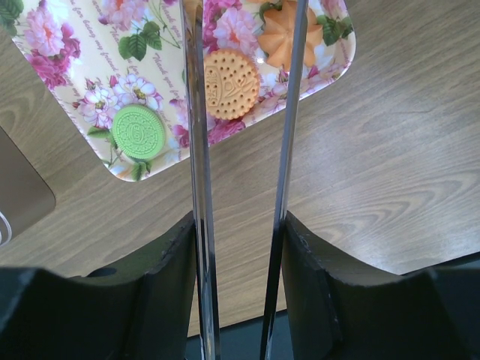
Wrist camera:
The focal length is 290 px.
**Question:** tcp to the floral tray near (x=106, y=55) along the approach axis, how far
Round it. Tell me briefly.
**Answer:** The approach depth from the fingertips to the floral tray near (x=106, y=55) is about 0.13m.

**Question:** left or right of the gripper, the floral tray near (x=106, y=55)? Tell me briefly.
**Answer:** Relative to my fingers, the floral tray near (x=106, y=55) is on my left.

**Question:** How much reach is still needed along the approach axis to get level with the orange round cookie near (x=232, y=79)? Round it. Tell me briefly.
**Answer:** The approach-axis offset between the TCP and the orange round cookie near (x=232, y=79) is 0.10m.

